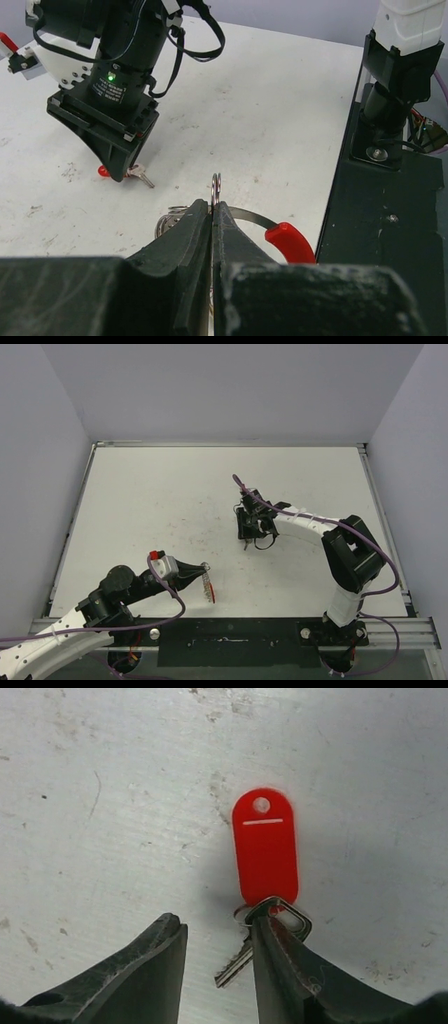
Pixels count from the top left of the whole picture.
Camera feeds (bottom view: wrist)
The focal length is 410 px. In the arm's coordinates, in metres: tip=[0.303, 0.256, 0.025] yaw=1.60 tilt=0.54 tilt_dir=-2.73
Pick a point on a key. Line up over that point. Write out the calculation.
Key: pixel (232, 970)
Spot straight below the gripper: (227, 897)
Error right in the picture ≈ 0.002 m
Error up in the picture ≈ -0.034 m
Picture right, in the arm's axes = (cos(yaw), sin(yaw)) = (cos(1.60), sin(1.60)) = (-0.029, 1.000)
Picture up, in the arm's axes = (-sin(yaw), cos(yaw)) = (-1.000, -0.029)
Move = error right · picture right + error up · picture up = 0.002 · (-0.029, 1.000) + (-0.034) · (-1.000, -0.029) = (0.034, 0.003) m
New position = tip + move = (0.303, 0.256) + (0.034, 0.003) = (0.337, 0.259) m
Length of the move = √(0.034² + 0.003²) = 0.034 m
Lined up already (within 0.02 m)? 0.034 ≥ 0.02, so no
